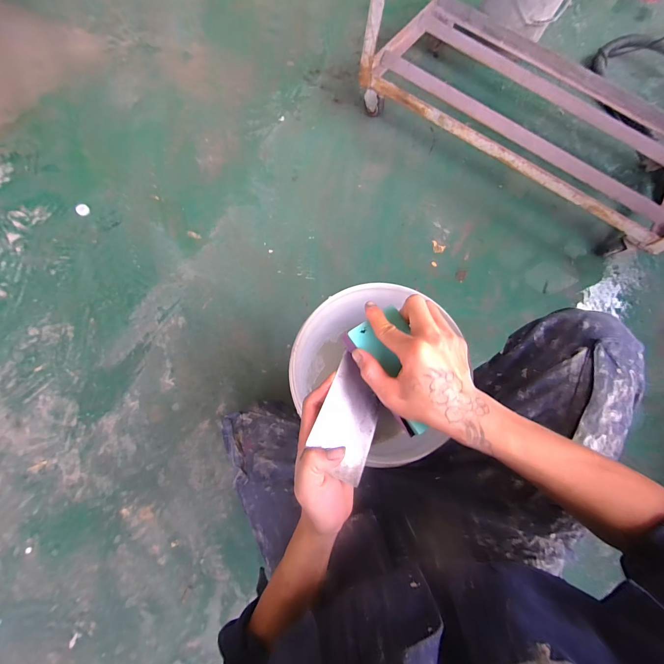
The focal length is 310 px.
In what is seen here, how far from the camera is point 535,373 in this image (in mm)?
386

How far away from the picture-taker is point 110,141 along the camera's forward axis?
96.6 cm

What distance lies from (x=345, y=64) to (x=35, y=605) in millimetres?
1729

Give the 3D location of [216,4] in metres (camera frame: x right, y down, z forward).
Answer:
(-0.423, -1.199, 1.121)

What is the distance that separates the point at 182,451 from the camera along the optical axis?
2.440ft

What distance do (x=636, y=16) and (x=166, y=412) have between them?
2248 mm

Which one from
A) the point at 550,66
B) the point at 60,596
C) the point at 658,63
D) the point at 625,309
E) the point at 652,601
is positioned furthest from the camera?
the point at 658,63

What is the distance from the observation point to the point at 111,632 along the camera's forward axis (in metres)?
0.641

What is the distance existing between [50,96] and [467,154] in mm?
1371

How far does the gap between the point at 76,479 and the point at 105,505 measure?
0.304 ft

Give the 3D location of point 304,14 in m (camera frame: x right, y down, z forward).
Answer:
(-0.101, -1.157, 1.119)

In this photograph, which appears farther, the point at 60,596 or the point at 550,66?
the point at 550,66

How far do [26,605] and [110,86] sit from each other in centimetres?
143.9

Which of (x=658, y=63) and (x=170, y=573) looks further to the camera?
(x=658, y=63)

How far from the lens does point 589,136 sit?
41.39 inches

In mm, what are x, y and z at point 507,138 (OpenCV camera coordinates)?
(537, -594, 940)

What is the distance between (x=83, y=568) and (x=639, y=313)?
1.550 m

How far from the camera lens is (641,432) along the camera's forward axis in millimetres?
801

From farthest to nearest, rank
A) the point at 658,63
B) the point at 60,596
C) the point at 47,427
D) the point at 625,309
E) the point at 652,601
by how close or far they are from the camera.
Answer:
1. the point at 658,63
2. the point at 625,309
3. the point at 47,427
4. the point at 60,596
5. the point at 652,601

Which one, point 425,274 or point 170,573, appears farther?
point 425,274

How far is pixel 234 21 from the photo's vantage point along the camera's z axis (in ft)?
3.610

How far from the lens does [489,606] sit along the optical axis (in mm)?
210

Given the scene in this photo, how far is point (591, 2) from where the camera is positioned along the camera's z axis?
126.3 cm
